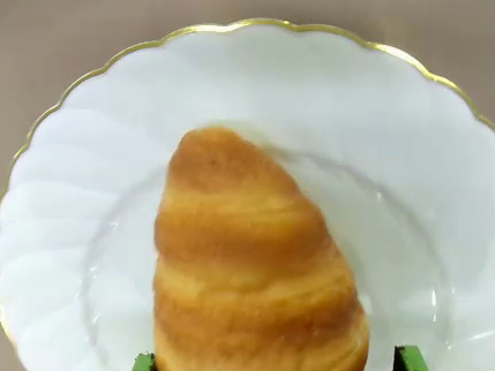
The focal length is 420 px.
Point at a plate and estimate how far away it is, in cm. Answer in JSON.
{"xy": [62, 135], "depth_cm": 12.3}
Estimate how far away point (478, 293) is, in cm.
13.3
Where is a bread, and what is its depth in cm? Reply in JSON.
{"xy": [255, 296], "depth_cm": 10.7}
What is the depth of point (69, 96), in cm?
11.6
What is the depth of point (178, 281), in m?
0.112
